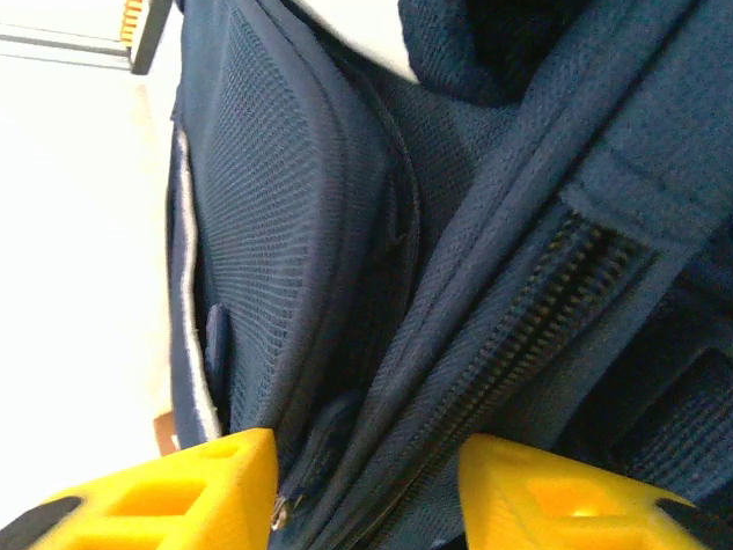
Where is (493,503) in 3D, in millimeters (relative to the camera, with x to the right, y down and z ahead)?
(19, 34, 67)

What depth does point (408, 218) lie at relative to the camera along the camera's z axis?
9.6cm

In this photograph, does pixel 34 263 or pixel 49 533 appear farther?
pixel 34 263

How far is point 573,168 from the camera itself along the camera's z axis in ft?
0.189

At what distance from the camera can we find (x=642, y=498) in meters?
0.064

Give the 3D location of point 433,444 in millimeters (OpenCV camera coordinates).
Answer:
(12, 29, 79)

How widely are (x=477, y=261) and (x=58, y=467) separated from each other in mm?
630

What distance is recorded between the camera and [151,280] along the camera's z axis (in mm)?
611

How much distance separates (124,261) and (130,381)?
0.513 ft

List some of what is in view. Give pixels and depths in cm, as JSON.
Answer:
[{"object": "zipper teeth", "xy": [552, 309], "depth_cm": 6.3}]

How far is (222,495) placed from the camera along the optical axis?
0.213ft

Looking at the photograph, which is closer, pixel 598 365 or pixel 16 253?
pixel 598 365

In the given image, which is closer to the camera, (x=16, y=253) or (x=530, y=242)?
(x=530, y=242)

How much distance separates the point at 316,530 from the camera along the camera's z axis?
0.102 m

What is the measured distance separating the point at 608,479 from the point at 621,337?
0.023m

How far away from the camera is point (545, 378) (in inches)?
2.86

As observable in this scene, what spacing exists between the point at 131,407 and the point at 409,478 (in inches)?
23.30

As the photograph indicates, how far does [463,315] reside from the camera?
68mm
